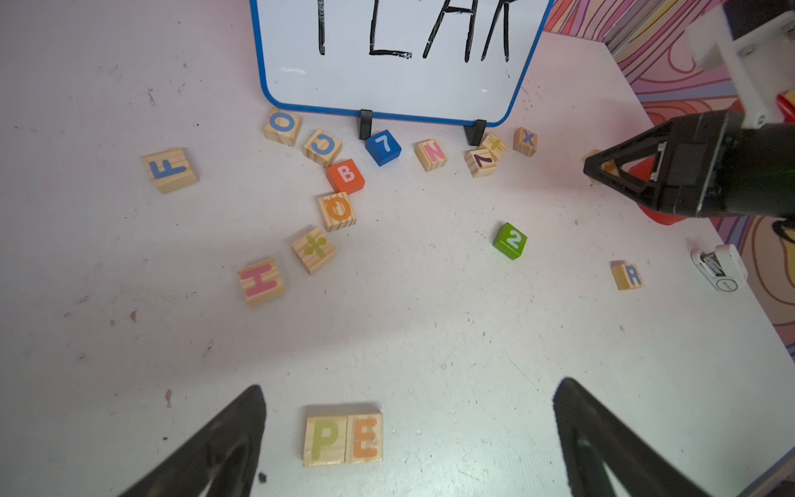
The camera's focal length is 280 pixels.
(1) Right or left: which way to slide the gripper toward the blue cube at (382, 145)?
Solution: Left
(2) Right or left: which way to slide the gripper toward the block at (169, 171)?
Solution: Left
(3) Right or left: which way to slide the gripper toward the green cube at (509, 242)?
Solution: Right
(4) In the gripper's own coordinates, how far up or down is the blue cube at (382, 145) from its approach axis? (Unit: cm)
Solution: Up: 3.9 cm
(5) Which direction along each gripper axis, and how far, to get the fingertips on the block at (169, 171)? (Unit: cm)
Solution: Left: 19.4 cm, up: 3.3 cm, forward: 17.5 cm
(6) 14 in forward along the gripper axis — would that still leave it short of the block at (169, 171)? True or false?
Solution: False
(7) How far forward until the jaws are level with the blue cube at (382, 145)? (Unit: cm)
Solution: About 26.2 cm
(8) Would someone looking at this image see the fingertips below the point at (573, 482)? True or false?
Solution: False
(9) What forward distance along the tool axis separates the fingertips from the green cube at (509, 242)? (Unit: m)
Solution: About 0.222 m
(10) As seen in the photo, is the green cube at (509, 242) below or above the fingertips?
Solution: Above
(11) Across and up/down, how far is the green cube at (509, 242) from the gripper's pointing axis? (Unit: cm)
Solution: Right: 12.7 cm, down: 5.4 cm
